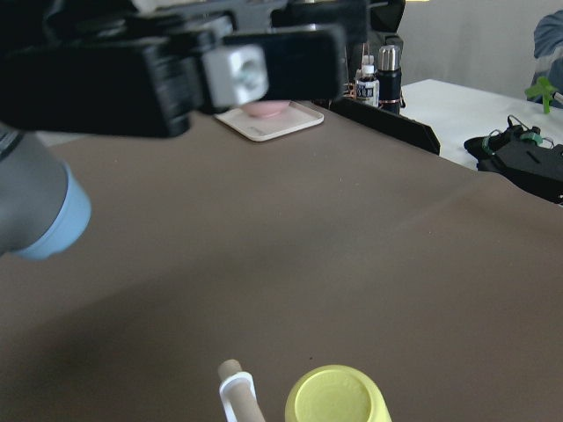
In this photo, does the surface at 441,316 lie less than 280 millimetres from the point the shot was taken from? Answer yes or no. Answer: no
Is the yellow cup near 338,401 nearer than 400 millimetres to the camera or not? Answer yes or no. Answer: yes
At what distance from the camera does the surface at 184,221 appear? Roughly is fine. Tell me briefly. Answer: Looks like 715 millimetres.
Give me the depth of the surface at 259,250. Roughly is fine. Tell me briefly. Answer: The surface at 259,250 sits about 621 millimetres away.
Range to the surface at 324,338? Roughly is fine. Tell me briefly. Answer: Depth: 467 millimetres.
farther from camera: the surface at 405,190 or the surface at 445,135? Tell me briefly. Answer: The surface at 445,135 is further away.
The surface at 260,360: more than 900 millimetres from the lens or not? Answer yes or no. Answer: no
